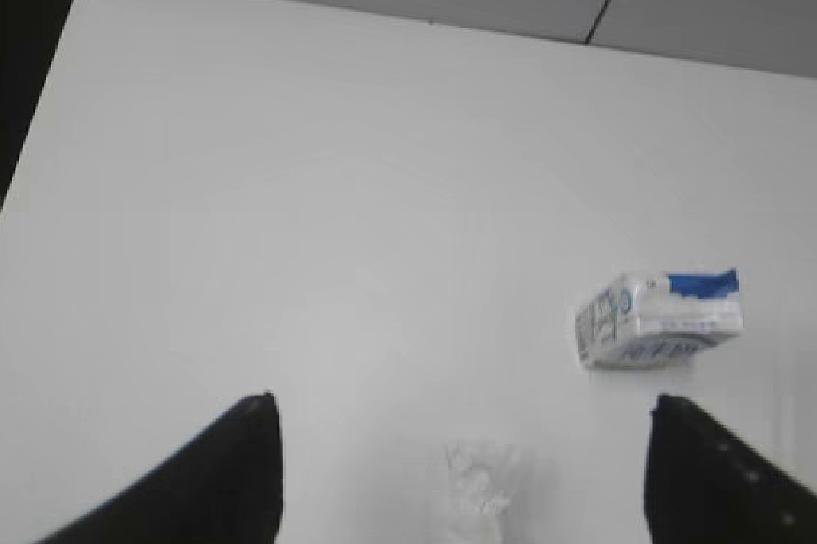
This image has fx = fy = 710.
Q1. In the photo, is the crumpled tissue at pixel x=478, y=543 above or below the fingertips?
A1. below

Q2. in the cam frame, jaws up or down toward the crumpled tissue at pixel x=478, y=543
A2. down

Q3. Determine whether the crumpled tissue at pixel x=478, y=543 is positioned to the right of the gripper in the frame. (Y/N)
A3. Y

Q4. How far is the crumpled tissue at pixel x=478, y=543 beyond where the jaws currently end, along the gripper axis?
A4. 9 inches

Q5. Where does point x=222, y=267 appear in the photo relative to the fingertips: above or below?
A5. above

